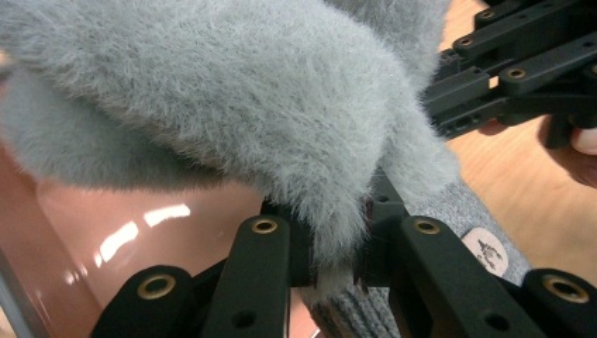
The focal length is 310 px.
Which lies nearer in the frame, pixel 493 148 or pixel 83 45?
pixel 83 45

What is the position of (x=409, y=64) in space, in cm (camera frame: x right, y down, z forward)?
(3.8, -3.6, 10.5)

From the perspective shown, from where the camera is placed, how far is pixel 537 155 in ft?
1.230

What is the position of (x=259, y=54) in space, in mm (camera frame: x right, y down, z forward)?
(-10, -30, 80)

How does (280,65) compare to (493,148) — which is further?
(493,148)

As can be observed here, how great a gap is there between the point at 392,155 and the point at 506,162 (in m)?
0.341

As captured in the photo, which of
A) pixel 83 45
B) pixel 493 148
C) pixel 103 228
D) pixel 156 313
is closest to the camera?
pixel 156 313

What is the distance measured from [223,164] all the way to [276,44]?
0.114ft

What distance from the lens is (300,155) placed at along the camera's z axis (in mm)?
80

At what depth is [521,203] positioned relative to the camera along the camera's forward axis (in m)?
0.332

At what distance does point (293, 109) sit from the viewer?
0.080 m

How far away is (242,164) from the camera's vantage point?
0.080m

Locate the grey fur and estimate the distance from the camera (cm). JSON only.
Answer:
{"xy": [335, 272], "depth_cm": 8.7}

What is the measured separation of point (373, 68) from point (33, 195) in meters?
0.244

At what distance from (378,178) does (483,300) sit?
4.5 cm

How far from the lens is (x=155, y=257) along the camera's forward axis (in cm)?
21.8

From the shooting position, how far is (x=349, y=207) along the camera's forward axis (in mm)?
83

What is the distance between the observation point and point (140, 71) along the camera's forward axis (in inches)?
3.02

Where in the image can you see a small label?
(487,249)
